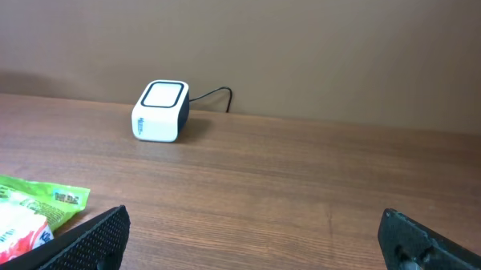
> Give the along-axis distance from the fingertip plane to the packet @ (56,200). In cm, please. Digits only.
18.0
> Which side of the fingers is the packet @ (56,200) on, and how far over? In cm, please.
24.9 to the left
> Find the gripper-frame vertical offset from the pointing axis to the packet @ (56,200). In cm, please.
14.9 down
